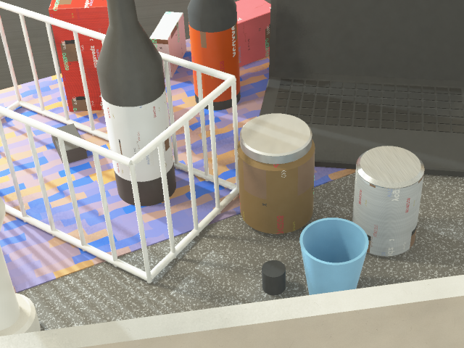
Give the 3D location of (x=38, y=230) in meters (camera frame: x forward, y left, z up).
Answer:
(0.976, 0.237, -0.070)

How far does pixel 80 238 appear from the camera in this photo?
93.3cm

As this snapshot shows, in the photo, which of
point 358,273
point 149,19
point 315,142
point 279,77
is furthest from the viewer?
point 149,19

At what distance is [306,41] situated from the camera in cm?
118.0

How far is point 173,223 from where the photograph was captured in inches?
38.43

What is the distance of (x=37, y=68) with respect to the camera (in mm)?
1582

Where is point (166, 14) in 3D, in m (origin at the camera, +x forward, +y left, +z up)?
(1.261, 0.104, 0.253)

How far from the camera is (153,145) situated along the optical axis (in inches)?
32.03

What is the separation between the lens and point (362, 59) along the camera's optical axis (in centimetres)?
117.5

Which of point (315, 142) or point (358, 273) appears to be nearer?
point (358, 273)

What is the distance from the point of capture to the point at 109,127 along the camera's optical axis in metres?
0.95

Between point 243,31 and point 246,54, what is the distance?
42 mm

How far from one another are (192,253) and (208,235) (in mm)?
35

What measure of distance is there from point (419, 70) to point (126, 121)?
473 millimetres

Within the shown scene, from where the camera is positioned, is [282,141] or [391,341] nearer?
[391,341]

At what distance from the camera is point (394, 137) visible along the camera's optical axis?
1.07 meters

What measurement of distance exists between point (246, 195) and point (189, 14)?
0.986 ft

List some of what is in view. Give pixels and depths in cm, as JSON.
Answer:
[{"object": "laptop", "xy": [371, 77], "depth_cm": 118.3}, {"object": "cup", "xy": [333, 248], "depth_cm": 87.5}]
